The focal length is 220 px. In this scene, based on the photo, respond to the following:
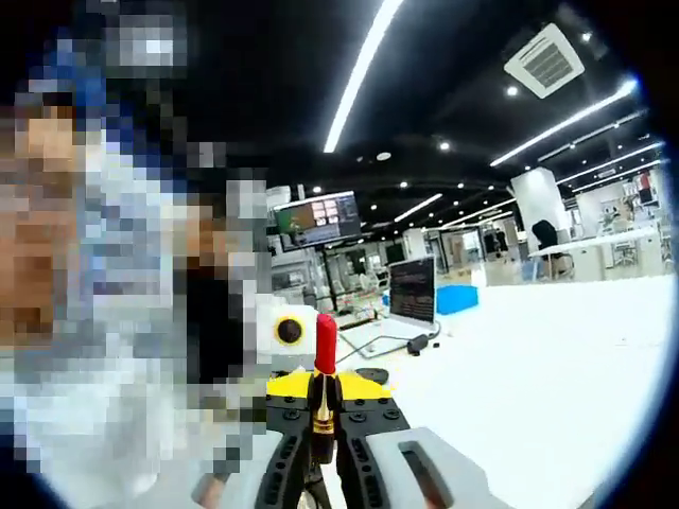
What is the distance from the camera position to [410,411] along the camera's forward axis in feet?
1.10

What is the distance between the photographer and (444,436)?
9.35 inches
